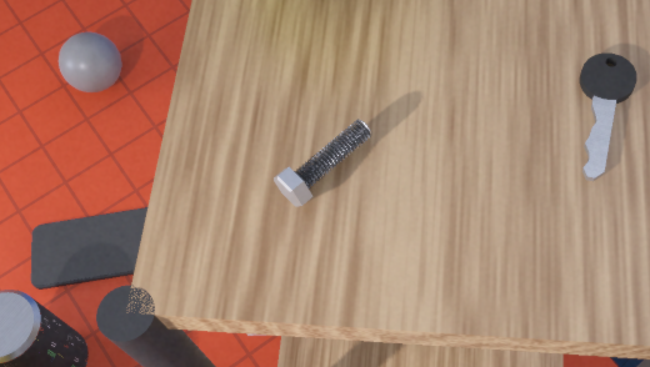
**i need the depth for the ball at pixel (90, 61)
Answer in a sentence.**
Seen from the camera, the ball at pixel (90, 61) lies at a depth of 92.7 centimetres.

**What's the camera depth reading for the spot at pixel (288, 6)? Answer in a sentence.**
From the viewpoint of this photo, the spot at pixel (288, 6) is 31.8 centimetres away.

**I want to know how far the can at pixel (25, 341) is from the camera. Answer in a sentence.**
The range from the camera to the can at pixel (25, 341) is 72.4 centimetres.

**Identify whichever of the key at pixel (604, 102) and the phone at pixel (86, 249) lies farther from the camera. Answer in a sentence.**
Comparing how far the key at pixel (604, 102) and the phone at pixel (86, 249) are from the camera, the farther is the phone.

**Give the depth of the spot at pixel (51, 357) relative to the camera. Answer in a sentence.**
Along the camera's viewing axis, the spot at pixel (51, 357) is 76.5 centimetres out.

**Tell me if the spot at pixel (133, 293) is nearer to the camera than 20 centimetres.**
Nope.

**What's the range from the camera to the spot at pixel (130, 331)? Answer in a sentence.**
The camera sees the spot at pixel (130, 331) at a depth of 26.7 centimetres.

